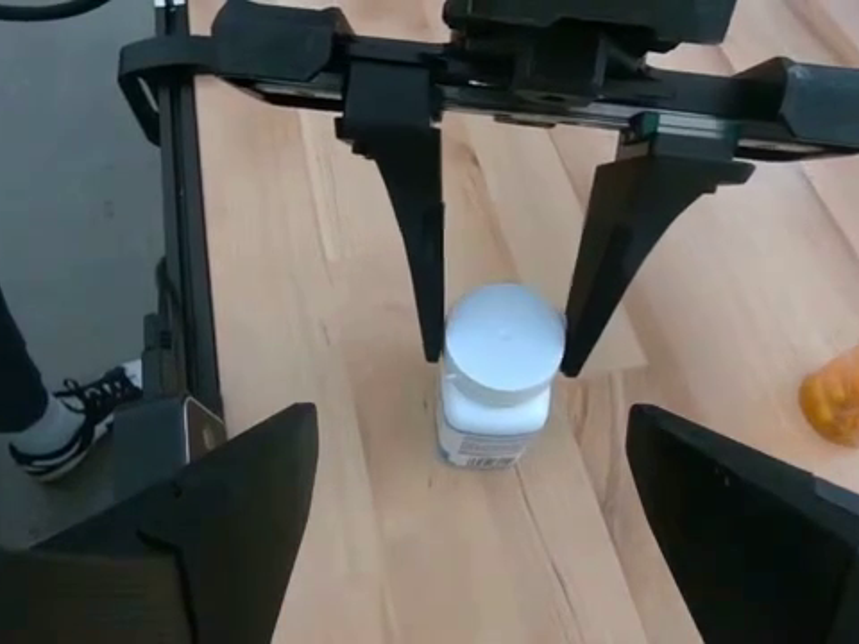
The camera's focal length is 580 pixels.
Q: does the gripper need to shift left to line up with the white medicine bottle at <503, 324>
A. Yes
B. No
A: B.
Q: please estimate depth for the white medicine bottle
A. 0.112 m
B. 0.305 m
C. 0.185 m
A: C.
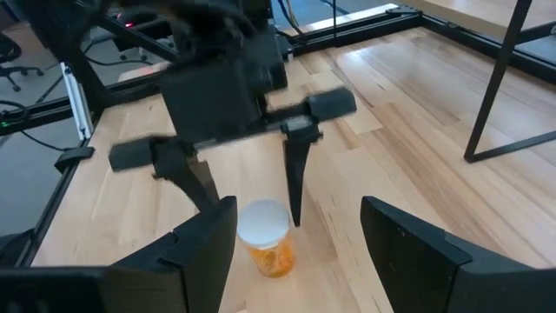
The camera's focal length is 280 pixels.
Q: does the gripper need to shift left to line up with the white cap
A. Yes
B. No
A: A.
Q: please estimate depth for the white cap
A. 0.228 m
B. 0.853 m
C. 0.118 m
D. 0.441 m
A: A.
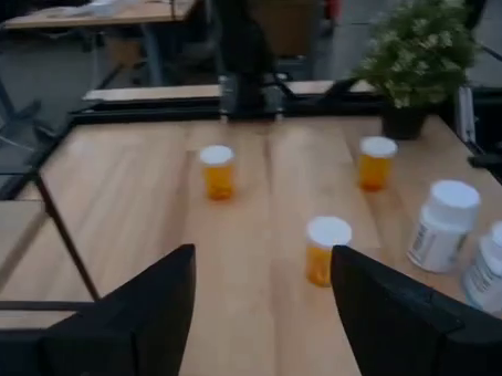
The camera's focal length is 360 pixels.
Q: does the gripper need to shift left to line up with the bottle at <450, 209>
A. Yes
B. No
A: B.
Q: please estimate depth for the bottle at <450, 209>
A. 0.348 m
B. 0.223 m
C. 0.543 m
A: A.
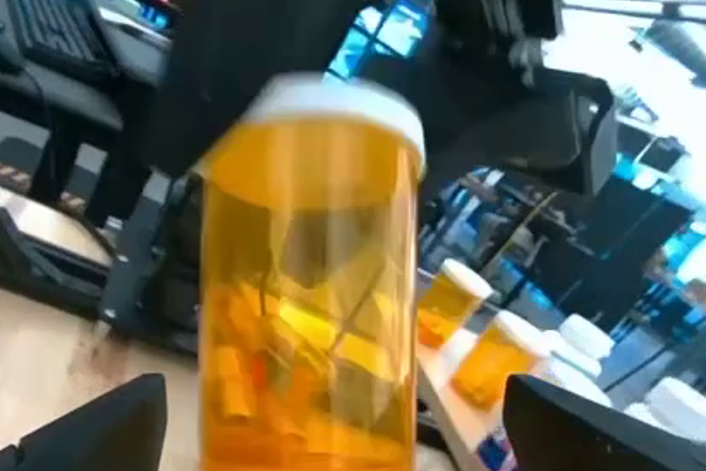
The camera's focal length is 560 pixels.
Q: does the gripper need to shift left to line up with the white cap at <681, 408>
A. Yes
B. No
A: B.
Q: please estimate depth for the white cap at <681, 408>
A. 0.183 m
B. 0.381 m
A: B.
